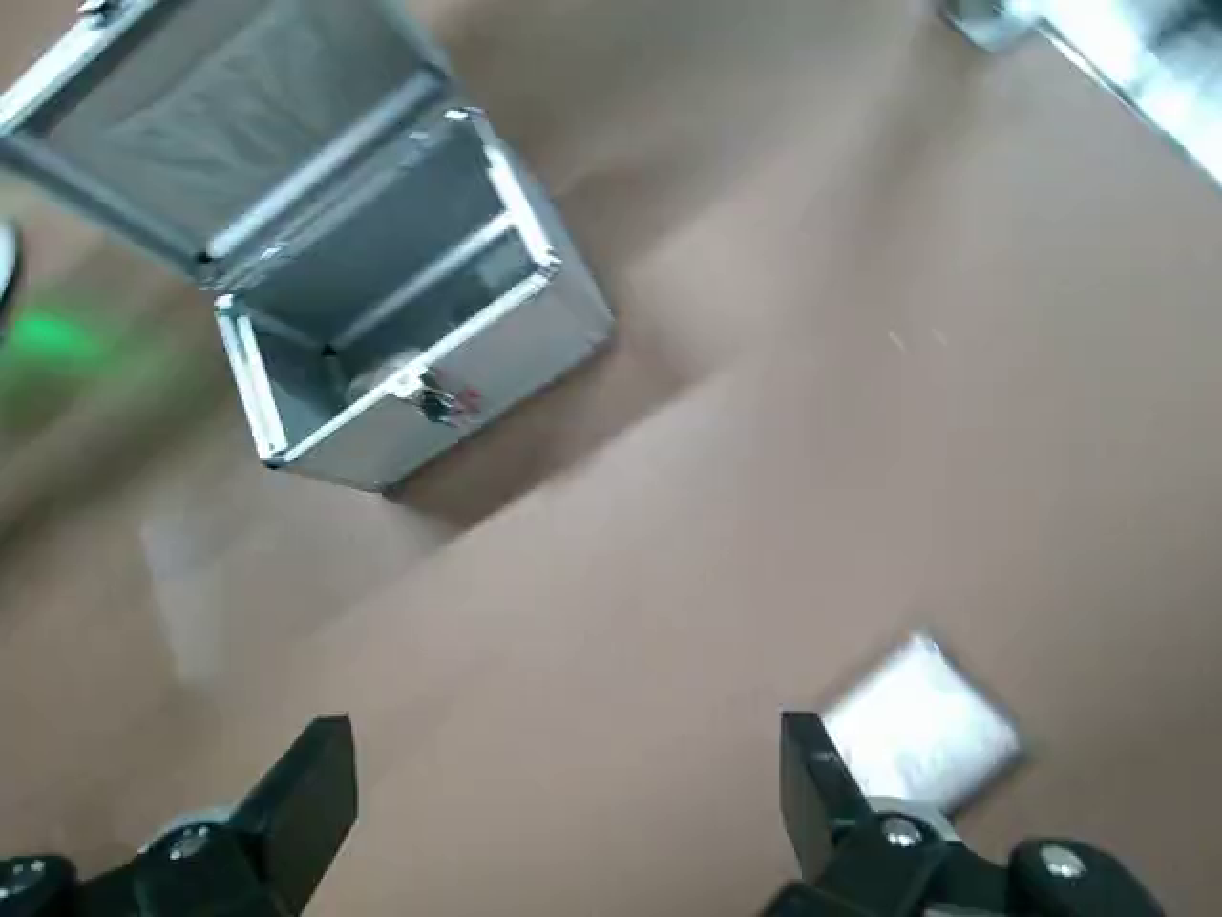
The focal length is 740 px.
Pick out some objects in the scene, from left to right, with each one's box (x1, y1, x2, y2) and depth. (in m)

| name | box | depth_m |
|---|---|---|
| open silver metal case | [0, 0, 613, 491] | 0.604 |
| shiny silver metal object | [823, 634, 1022, 812] | 0.418 |

